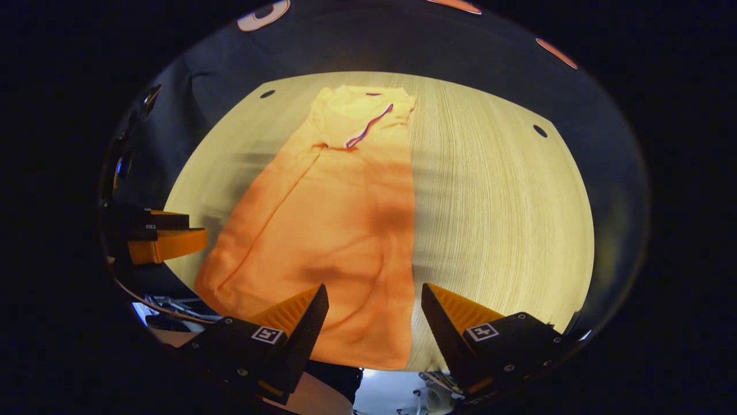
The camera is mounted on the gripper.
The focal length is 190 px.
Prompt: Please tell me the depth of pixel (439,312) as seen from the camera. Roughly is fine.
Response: 95 millimeters

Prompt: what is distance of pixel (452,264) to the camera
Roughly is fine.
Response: 201 millimeters

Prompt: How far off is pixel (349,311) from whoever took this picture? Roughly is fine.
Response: 179 millimeters

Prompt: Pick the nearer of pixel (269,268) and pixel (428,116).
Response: Pixel (269,268)

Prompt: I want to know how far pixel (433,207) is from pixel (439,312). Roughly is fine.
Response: 164 millimeters

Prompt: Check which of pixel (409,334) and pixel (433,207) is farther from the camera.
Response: Pixel (433,207)

